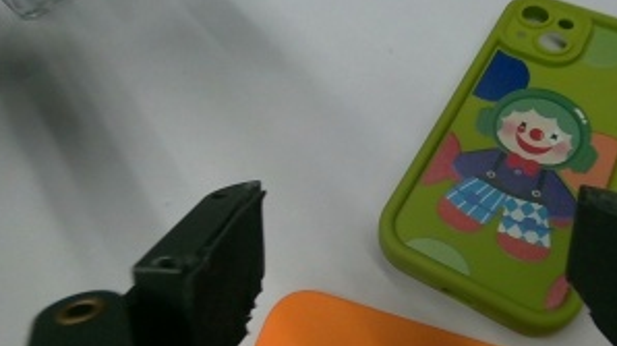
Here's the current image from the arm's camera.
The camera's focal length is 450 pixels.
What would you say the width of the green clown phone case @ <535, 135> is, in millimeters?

Approximately 69 mm.

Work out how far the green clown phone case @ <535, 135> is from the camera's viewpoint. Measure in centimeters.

Approximately 18.2 cm.

